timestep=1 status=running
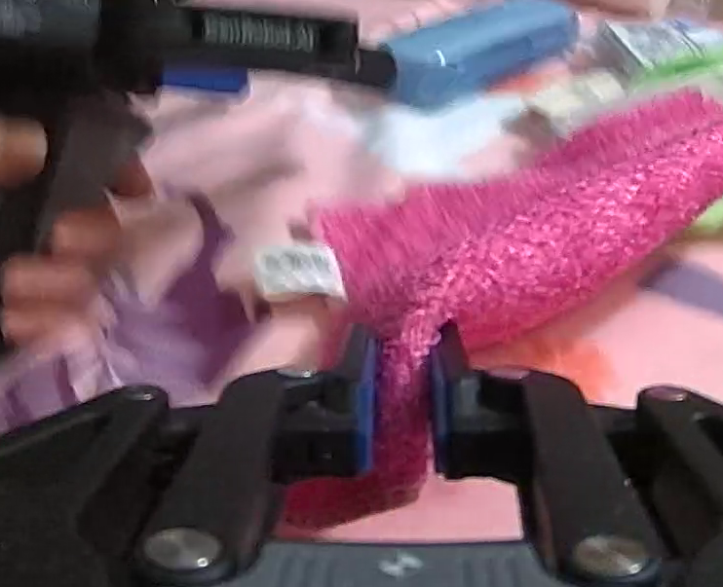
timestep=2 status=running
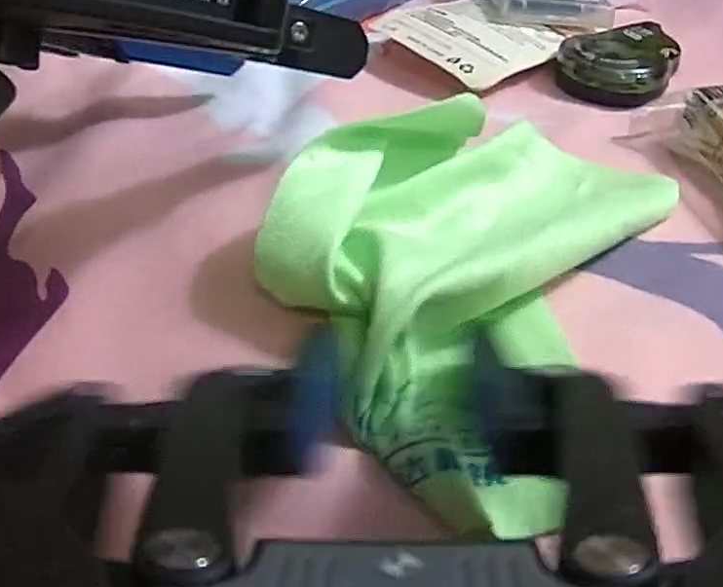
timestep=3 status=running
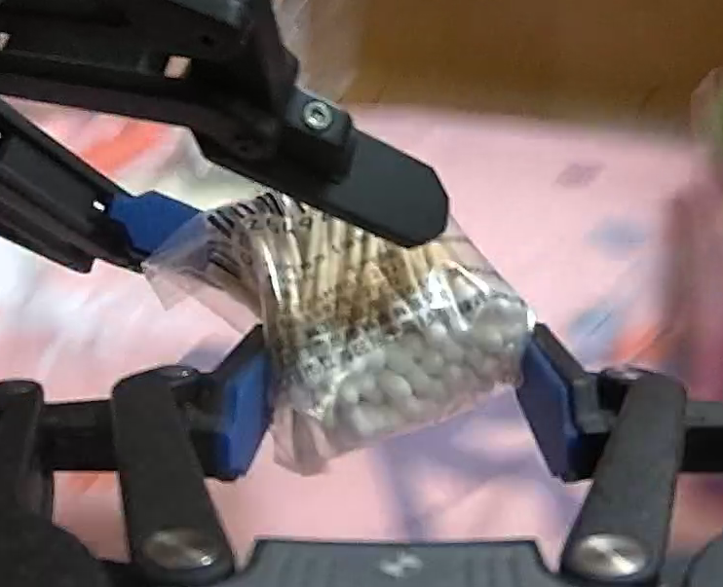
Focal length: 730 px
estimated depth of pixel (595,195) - 16.7 inches.
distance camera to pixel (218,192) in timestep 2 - 9.0 inches.
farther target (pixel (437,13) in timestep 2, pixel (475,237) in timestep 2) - Pixel (437,13) in timestep 2.
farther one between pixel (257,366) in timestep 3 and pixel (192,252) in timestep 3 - Pixel (192,252) in timestep 3.
